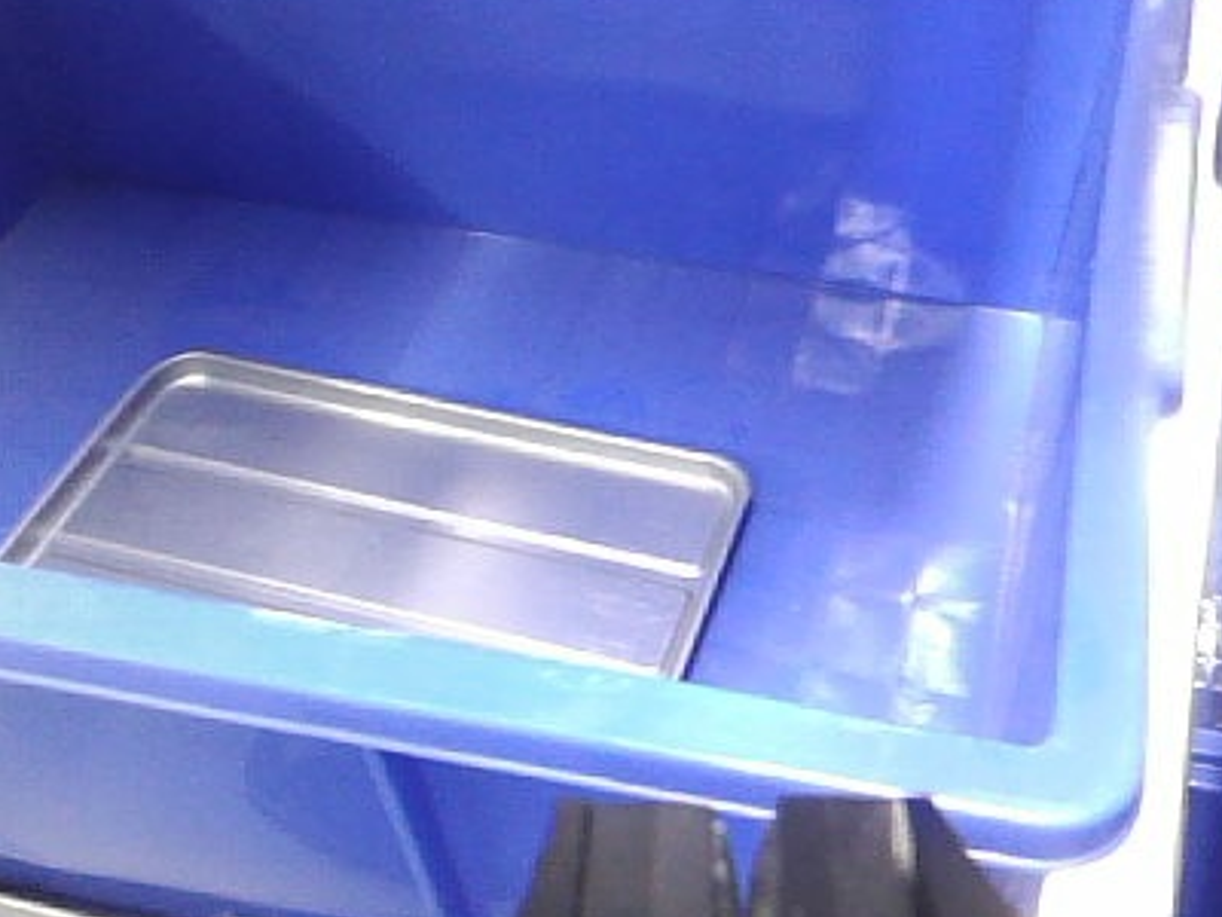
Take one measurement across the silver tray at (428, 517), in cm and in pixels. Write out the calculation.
Actual size: about 23.7 cm
Endpoints: (79, 452), (719, 572)
Size in pixels = sqrt((719 - 79)^2 + (572 - 452)^2) = 651 px
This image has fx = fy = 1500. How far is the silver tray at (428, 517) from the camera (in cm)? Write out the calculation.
Distance from the camera = focal length * actual size / size in pixels = 1500 * 23.7 / 651 = 54.6 cm
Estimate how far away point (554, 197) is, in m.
0.60
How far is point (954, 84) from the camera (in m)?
0.53
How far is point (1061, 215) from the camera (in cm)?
55.0
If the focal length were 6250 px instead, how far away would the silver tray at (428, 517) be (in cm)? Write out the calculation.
Distance from the camera = focal length * actual size / size in pixels = 6250 * 23.7 / 651 = 227.5 cm
